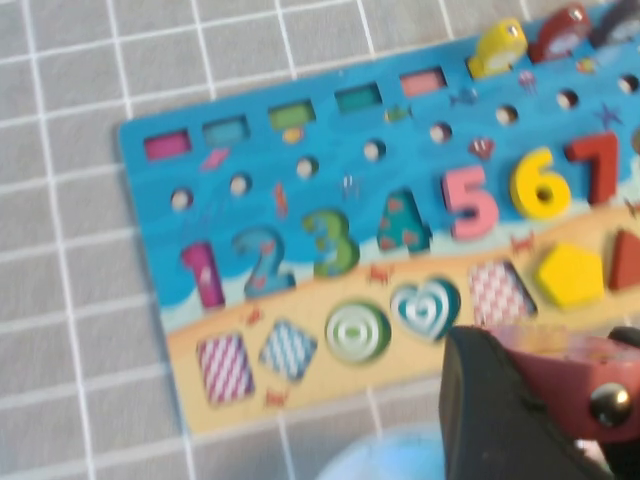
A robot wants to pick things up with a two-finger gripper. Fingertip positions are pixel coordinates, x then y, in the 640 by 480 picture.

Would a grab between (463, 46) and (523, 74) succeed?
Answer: Yes

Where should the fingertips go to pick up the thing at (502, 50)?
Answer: [[487, 15], [500, 104]]

